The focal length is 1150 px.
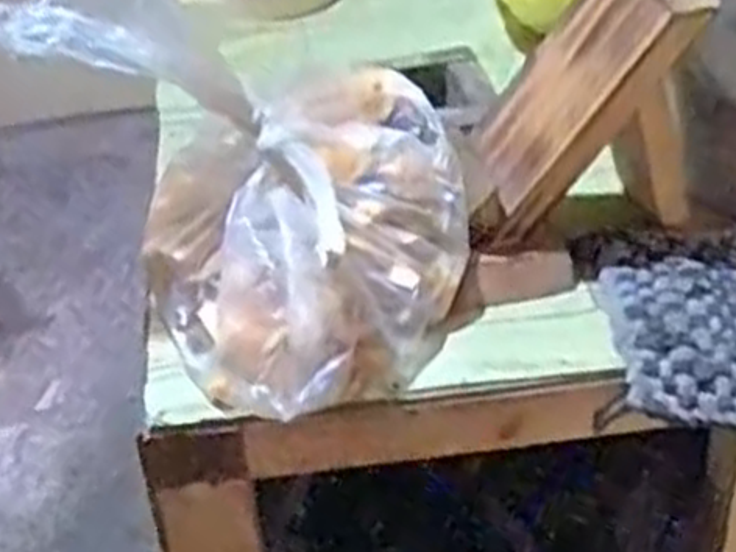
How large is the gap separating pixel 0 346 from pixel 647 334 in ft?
5.997

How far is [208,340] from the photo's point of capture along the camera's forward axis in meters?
0.540

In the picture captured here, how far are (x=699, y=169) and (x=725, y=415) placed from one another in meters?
0.154

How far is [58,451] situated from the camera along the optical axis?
1.956m

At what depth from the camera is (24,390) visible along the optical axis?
6.838ft

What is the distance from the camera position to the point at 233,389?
52.2 cm

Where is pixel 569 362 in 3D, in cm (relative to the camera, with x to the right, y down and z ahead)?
(9.3, 4.0, 53.6)

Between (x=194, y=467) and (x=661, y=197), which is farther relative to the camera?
(x=661, y=197)

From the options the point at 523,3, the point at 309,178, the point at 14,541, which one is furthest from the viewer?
the point at 14,541

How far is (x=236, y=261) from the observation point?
532mm

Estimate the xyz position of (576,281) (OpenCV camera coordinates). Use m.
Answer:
(0.105, 0.003, 0.587)

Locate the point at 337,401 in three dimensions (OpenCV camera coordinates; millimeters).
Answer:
(-14, 57, 518)

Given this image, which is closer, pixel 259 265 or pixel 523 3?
pixel 259 265

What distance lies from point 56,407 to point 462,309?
5.285ft

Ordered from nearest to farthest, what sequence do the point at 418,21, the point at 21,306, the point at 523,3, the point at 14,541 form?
1. the point at 523,3
2. the point at 418,21
3. the point at 14,541
4. the point at 21,306

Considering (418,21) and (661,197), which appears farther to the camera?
(418,21)

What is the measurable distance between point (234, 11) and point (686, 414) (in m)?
0.508

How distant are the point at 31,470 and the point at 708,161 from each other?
1576 millimetres

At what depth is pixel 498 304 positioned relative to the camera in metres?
0.578

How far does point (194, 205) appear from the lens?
574mm

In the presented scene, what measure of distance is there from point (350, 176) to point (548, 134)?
101 mm

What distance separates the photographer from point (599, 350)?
54.2 centimetres

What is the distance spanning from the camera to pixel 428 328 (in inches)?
21.86
